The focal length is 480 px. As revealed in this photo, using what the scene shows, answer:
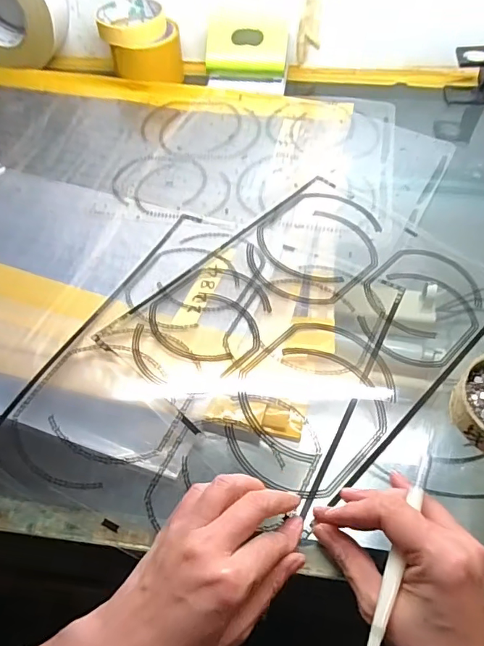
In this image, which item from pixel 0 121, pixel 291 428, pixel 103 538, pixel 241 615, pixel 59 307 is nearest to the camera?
pixel 241 615

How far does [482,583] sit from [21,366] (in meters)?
0.357

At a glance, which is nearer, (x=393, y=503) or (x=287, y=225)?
(x=393, y=503)

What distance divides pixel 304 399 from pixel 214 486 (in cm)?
11.4

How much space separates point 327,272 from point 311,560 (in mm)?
248

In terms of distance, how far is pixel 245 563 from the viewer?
24.8 centimetres

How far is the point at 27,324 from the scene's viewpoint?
414 mm

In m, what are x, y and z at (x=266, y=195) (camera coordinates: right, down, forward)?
(0.025, -0.127, 0.514)

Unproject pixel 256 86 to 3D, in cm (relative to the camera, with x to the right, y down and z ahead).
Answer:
(1.9, -29.6, 66.3)

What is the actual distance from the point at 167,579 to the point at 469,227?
676mm

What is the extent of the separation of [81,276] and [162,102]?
12.14 inches

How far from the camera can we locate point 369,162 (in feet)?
1.790

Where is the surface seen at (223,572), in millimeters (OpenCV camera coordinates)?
(-10, 130, 238)

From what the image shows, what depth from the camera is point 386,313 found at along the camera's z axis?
1.360ft

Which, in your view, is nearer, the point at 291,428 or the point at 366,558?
the point at 366,558

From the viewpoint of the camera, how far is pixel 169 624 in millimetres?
234

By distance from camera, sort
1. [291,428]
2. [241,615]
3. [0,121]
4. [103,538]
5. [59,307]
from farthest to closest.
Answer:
[0,121]
[59,307]
[291,428]
[103,538]
[241,615]

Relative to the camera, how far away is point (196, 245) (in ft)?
1.550

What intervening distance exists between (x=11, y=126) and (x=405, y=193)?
0.478m

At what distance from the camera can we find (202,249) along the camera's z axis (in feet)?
1.536

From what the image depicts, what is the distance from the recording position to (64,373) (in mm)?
373

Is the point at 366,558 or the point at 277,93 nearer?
the point at 366,558

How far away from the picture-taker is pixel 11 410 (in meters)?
0.349
